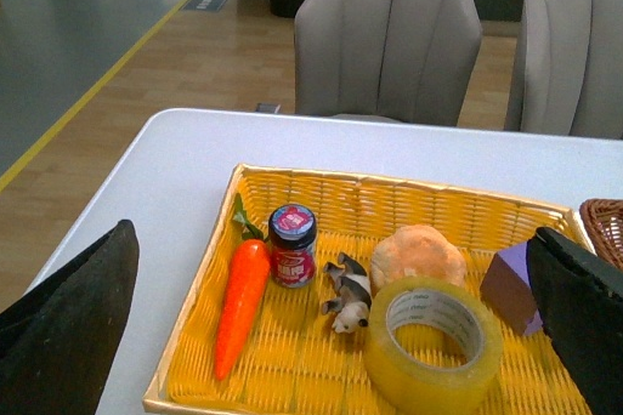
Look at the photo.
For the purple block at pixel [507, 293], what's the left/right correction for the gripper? Best guess: 204 mm right.
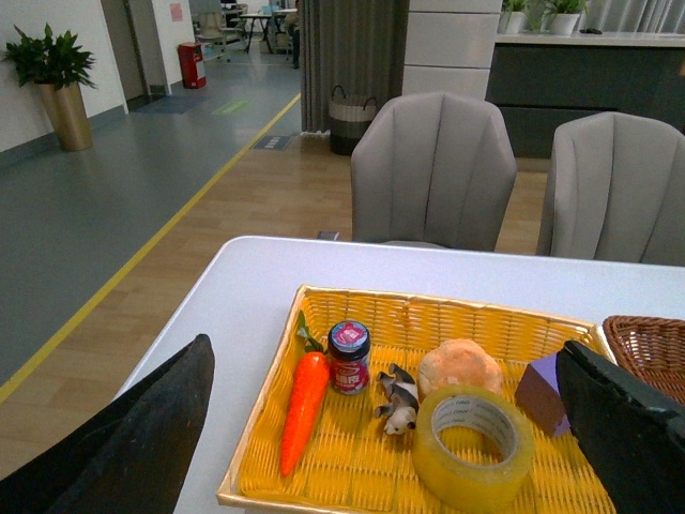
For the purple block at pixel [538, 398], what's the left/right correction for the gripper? Best guess: 203 mm right.
